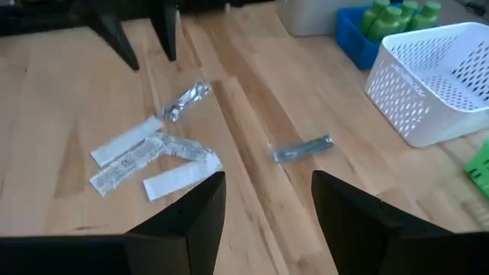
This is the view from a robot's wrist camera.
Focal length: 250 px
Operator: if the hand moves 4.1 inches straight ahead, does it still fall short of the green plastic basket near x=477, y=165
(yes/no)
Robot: yes
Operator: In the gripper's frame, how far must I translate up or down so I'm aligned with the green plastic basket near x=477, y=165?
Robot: 3.2 inches down
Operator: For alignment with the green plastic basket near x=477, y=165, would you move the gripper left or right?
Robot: right
